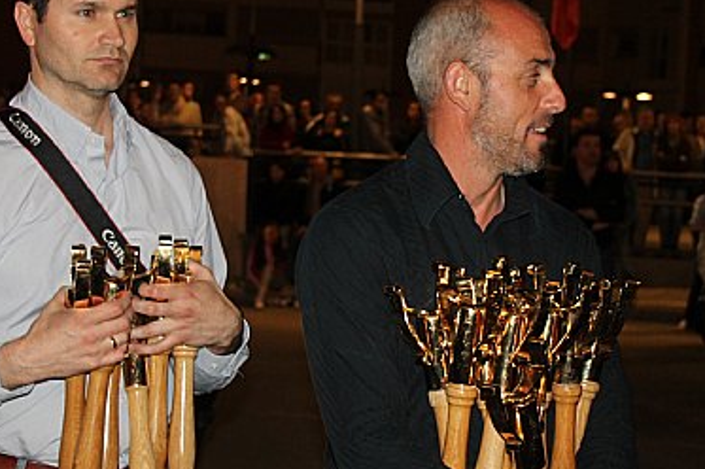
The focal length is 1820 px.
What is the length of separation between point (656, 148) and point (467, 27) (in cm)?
2352

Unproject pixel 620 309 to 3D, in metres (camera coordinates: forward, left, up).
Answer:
(3.54, -0.52, -0.15)

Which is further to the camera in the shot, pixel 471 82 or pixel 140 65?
pixel 140 65

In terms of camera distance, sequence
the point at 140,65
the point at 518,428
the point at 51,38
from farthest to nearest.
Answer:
the point at 140,65
the point at 51,38
the point at 518,428

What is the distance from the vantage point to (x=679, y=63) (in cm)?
5680

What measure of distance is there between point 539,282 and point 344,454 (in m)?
0.53

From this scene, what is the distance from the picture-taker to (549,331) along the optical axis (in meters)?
3.35

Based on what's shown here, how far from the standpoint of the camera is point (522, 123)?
151 inches

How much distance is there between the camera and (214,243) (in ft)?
14.4

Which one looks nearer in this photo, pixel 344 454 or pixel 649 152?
pixel 344 454

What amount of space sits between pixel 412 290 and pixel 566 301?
39 cm

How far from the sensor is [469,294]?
10.9 feet

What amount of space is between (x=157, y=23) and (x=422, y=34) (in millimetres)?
58177

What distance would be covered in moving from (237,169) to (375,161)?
204 centimetres

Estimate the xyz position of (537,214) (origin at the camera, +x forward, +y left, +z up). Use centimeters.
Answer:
(400, -41, 4)

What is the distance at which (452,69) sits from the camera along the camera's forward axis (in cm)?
386

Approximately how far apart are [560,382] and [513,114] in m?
0.65

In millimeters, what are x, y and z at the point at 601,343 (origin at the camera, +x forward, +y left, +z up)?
(3539, -487, -212)

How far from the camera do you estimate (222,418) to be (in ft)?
42.3

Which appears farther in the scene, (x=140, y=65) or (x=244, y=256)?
(x=140, y=65)

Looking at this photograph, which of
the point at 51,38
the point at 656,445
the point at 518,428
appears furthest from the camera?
the point at 656,445

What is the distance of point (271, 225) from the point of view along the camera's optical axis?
2217 cm

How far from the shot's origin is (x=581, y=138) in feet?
57.7
